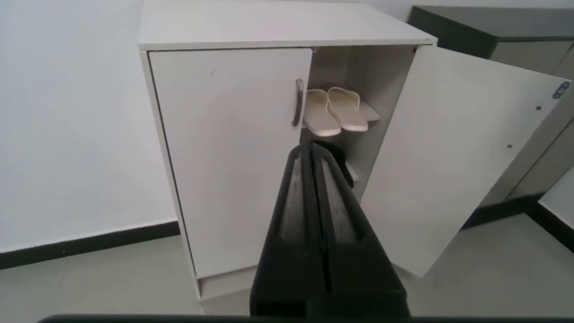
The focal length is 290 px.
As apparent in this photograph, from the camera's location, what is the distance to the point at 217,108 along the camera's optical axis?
531 mm

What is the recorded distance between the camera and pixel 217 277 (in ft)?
3.360

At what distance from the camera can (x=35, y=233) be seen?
38.05 inches

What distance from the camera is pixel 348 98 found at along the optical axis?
0.789 m

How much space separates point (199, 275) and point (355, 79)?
756 millimetres

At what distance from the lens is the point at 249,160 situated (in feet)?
2.088

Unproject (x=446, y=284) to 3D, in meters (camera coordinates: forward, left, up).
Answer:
(1.157, -0.637, -0.476)

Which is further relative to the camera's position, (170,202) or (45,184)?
(170,202)

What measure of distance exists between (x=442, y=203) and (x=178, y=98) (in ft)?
2.264

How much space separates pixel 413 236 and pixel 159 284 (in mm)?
856

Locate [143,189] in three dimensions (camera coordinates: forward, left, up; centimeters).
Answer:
(98.8, 47.7, -8.4)

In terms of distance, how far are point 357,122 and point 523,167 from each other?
34.04 inches

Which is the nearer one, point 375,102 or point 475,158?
point 475,158

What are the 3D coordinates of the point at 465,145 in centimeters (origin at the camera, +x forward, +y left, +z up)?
(66.9, -41.3, 4.3)

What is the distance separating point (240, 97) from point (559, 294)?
4.974ft

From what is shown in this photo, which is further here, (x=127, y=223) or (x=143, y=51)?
(x=127, y=223)

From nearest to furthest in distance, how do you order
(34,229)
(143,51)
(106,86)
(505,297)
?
(143,51) → (106,86) → (34,229) → (505,297)

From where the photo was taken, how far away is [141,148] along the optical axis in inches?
34.87

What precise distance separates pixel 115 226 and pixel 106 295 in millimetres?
229

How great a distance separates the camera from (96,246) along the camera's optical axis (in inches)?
41.86

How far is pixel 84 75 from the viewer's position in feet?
2.352

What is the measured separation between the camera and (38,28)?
0.636 m

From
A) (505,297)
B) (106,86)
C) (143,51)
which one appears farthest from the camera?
(505,297)
